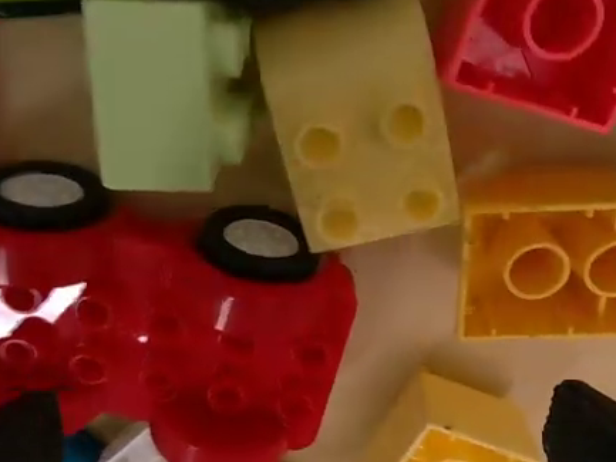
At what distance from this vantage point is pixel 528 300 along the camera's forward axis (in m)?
0.129

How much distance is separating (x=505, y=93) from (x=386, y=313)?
6.8 centimetres

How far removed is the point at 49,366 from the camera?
0.137 meters

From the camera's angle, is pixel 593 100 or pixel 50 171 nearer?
pixel 593 100

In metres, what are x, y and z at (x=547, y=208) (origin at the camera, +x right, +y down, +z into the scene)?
(0.048, -0.005, 0.111)

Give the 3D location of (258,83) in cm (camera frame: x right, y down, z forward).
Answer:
(-1.1, -3.2, 11.9)

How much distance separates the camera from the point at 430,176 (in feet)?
0.372

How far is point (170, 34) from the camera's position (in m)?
0.095

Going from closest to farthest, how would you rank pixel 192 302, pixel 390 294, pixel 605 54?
pixel 605 54 < pixel 192 302 < pixel 390 294

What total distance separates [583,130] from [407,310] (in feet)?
0.203

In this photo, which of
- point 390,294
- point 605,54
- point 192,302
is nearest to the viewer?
point 605,54

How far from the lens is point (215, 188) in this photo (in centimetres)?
13.8

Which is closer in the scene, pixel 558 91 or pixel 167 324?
pixel 558 91

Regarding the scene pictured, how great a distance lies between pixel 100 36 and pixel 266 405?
0.303ft

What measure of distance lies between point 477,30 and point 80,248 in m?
0.095

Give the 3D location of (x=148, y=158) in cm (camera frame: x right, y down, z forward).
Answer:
(-3.0, -1.4, 10.4)

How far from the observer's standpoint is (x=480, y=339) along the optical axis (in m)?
0.127

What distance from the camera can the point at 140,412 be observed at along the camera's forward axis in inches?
5.60

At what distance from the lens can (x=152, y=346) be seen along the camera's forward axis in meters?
0.132

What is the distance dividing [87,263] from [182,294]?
2.2 cm

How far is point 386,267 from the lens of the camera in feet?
0.471

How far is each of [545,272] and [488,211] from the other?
23 mm

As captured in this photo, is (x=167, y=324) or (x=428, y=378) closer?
(x=167, y=324)
